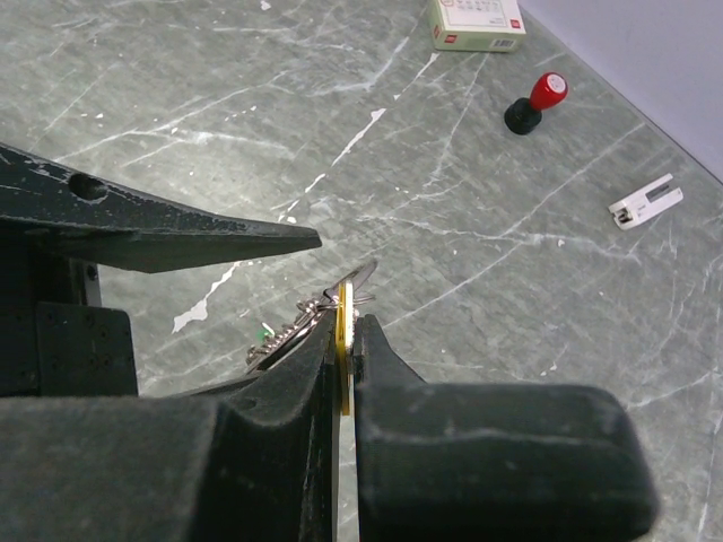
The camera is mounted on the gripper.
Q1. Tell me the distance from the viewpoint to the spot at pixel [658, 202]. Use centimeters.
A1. 54.7 centimeters

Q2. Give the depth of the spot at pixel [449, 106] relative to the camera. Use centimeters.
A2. 53.2 centimeters

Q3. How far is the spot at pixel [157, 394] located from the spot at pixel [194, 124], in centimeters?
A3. 26.0 centimeters

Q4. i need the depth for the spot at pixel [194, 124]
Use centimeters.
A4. 44.2 centimeters

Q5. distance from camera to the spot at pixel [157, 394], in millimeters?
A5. 374 millimeters

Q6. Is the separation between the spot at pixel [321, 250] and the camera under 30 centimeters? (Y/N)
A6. N

